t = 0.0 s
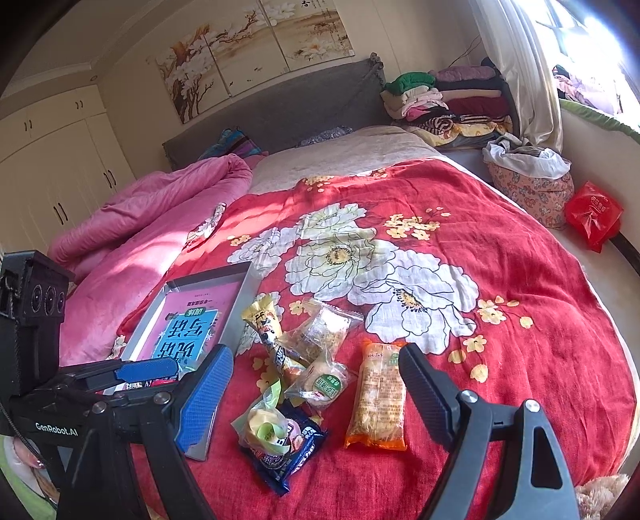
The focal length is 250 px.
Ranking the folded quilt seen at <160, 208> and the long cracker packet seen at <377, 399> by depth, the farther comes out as the folded quilt.
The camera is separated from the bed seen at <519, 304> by 8.0 in.
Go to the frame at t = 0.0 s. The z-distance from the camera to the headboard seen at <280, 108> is 65.3 in.
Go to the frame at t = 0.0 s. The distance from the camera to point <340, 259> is 14.2 in.
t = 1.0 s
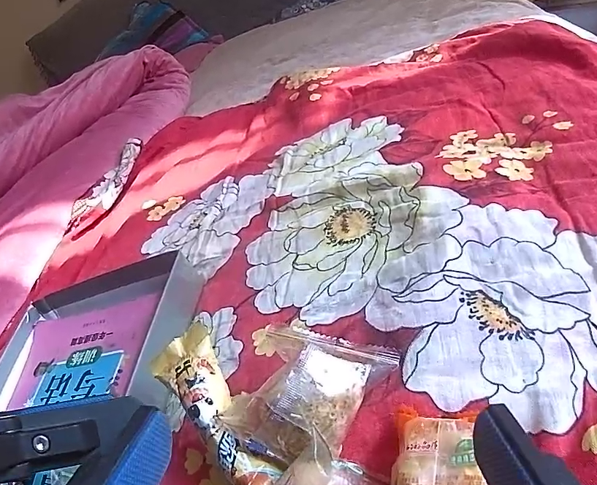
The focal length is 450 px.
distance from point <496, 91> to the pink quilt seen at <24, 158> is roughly 32.7 in
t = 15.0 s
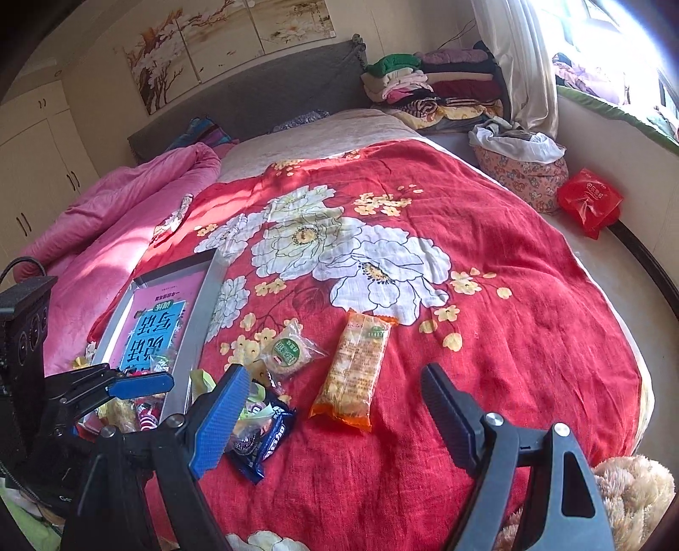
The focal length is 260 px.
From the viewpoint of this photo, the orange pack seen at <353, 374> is 7.4 in away.
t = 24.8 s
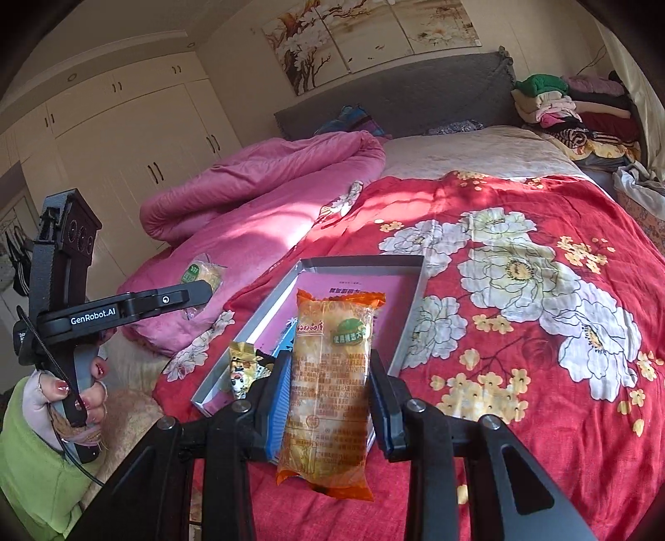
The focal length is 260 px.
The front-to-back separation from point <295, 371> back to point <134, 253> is 63.0 in.
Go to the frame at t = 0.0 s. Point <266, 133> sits 70.2 in from the camera.
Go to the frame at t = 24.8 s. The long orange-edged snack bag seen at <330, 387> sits 4.0 in from the camera.
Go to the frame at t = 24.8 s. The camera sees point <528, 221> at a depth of 13.2 in.
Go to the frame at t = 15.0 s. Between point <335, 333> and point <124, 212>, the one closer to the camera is point <335, 333>.
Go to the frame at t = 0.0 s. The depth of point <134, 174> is 85.1 in.
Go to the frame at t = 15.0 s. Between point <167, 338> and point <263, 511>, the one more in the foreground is point <263, 511>.
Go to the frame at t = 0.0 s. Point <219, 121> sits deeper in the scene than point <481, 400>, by 66.4 in.
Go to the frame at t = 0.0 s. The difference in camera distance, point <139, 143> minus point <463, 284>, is 66.5 in.
